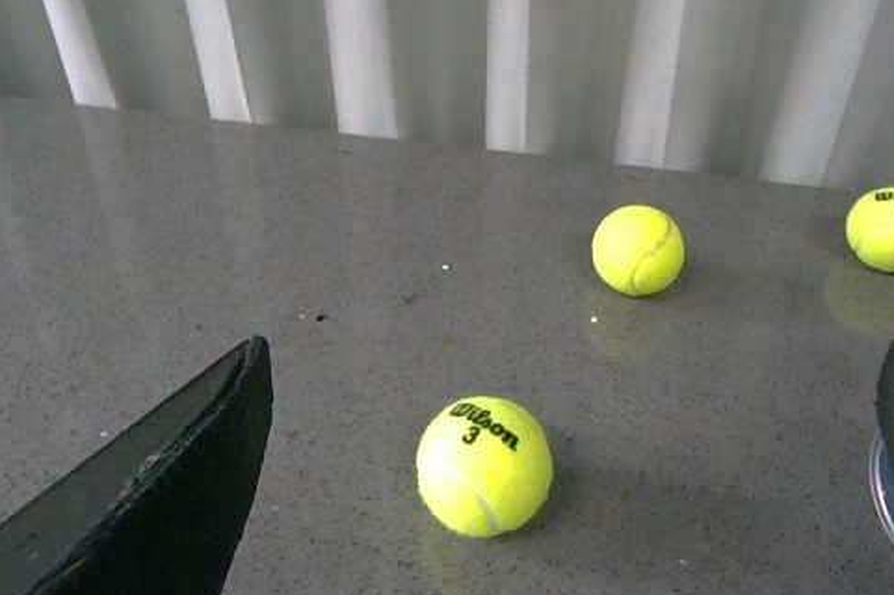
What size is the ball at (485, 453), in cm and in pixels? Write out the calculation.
Real size ≈ 6.5 cm
Opposite edges: (485, 396), (485, 536)
Apparent size = 536 − 396 = 140 px
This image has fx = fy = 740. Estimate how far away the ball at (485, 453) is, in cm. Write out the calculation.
Distance from the camera = focal length × real size / apparent size = 740 × 6.5 / 140 = 34.4 cm
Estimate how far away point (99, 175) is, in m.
0.677
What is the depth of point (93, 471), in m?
0.072
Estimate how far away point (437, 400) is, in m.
0.456
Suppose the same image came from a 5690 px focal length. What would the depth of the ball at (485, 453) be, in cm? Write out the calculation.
Distance from the camera = focal length × real size / apparent size = 5690 × 6.5 / 140 = 264.2 cm
